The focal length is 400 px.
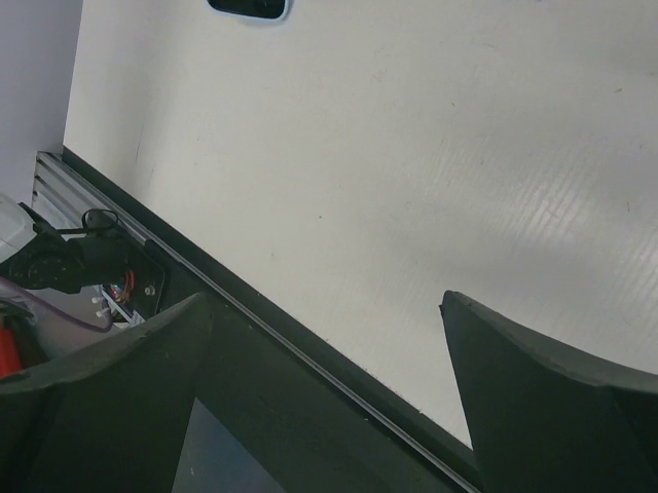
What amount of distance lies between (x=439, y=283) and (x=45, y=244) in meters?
0.412

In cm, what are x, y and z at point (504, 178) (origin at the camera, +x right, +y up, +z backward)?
(11.8, 5.0, -27.1)

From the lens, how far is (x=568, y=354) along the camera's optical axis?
3.39 inches

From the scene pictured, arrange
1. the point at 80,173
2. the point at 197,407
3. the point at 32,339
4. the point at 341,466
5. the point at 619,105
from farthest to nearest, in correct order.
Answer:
the point at 32,339
the point at 80,173
the point at 197,407
the point at 341,466
the point at 619,105

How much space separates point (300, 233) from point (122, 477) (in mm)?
295

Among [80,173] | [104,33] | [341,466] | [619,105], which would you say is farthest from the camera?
[80,173]

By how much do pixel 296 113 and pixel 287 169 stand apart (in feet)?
0.170

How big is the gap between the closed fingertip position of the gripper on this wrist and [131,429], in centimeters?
7.8

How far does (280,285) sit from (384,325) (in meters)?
0.114

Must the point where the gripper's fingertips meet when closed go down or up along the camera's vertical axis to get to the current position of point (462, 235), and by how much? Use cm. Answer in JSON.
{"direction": "up", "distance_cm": 2.9}

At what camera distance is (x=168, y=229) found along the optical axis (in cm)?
48.9

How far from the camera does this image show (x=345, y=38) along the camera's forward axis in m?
0.332

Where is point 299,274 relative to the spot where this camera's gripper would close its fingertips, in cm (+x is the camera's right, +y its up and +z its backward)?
(-2.7, -0.4, -22.7)

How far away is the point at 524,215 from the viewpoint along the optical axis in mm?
266

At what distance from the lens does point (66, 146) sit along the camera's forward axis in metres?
0.630

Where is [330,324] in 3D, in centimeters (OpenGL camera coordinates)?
(0.0, -6.5, -36.1)

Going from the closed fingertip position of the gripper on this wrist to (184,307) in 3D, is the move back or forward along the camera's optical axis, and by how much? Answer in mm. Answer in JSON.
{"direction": "back", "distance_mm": 26}

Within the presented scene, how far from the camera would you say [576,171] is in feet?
0.813

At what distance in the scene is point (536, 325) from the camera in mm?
267

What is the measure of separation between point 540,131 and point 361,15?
6.75 inches

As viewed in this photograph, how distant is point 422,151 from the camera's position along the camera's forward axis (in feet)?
0.992

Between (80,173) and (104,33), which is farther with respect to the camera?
(80,173)

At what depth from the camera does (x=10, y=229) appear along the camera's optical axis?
0.396 m

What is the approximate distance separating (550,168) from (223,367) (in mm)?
366

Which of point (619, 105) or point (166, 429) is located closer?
point (166, 429)

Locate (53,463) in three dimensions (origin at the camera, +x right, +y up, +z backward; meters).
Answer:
(-0.045, -0.035, -0.065)

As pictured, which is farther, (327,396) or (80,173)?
(80,173)
